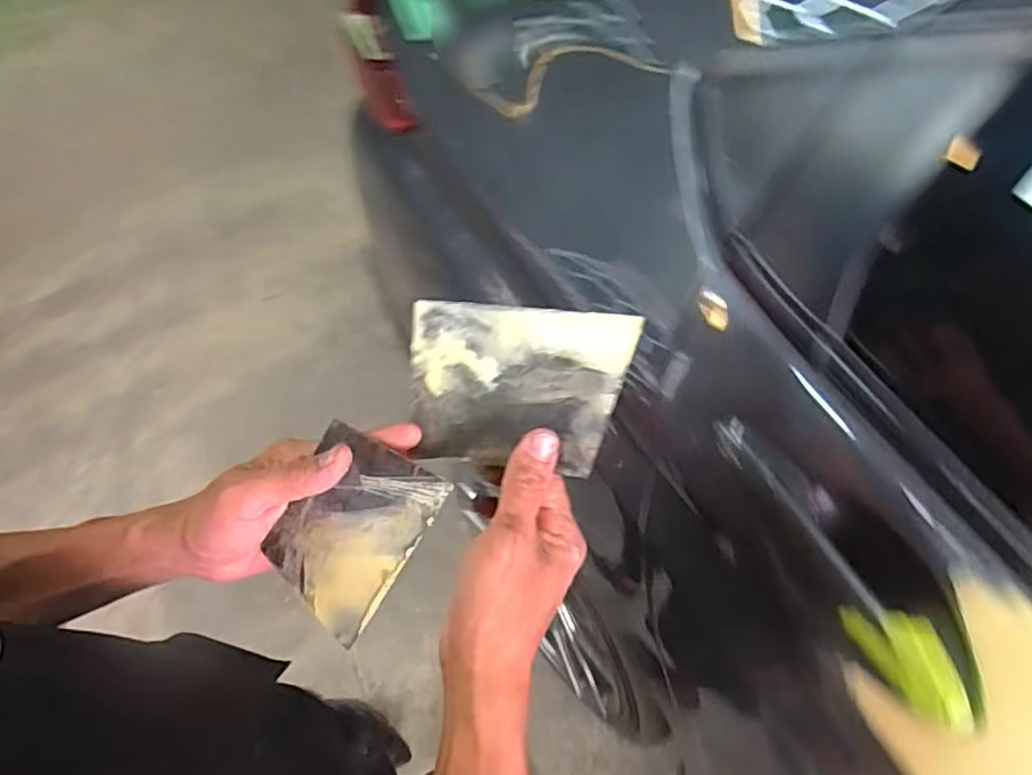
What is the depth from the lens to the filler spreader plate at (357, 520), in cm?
38.4
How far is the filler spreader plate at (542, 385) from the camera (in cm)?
39.2
